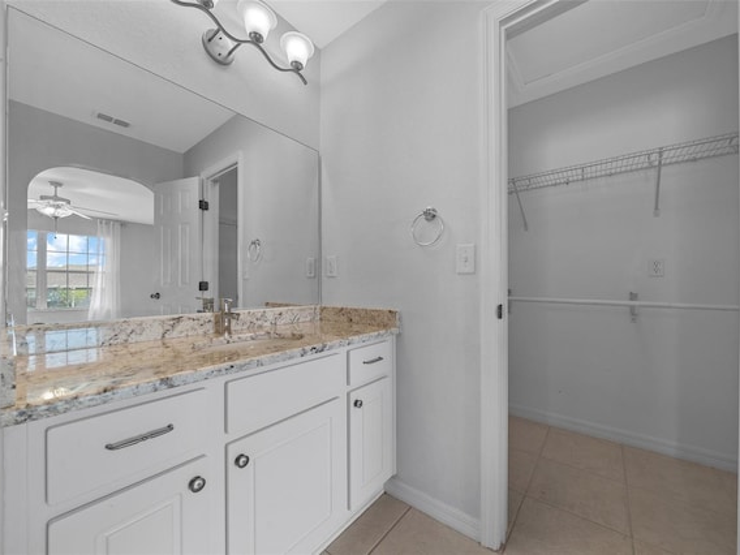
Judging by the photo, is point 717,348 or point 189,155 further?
point 717,348

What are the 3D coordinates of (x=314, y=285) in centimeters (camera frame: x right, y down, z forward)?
(-32, 5, 190)

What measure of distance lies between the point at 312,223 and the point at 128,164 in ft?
2.85

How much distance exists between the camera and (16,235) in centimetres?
102

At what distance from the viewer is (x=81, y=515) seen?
2.22ft

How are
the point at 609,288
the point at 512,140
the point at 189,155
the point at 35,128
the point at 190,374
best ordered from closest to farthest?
1. the point at 190,374
2. the point at 35,128
3. the point at 189,155
4. the point at 609,288
5. the point at 512,140

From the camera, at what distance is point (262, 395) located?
997 millimetres

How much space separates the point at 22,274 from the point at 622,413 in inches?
120

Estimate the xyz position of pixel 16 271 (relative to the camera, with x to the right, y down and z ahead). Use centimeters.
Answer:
(-106, -2, 102)

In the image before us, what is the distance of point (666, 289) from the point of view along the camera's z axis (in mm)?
1940

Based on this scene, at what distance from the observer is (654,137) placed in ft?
6.45

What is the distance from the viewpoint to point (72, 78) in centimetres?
112

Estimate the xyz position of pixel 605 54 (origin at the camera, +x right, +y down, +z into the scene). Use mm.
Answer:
(1511, -1432, 2034)

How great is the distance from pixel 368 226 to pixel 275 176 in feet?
1.82

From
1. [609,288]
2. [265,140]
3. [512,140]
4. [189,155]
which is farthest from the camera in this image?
[512,140]

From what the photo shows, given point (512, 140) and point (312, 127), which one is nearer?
point (312, 127)

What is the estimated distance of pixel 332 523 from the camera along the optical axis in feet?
4.00

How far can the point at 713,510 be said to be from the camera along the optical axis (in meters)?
1.45

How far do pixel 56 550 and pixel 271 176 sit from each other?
4.95 ft

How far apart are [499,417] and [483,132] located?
116cm

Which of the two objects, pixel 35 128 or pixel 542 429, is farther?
pixel 542 429

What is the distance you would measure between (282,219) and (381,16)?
3.85 ft

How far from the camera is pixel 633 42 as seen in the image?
1927 mm
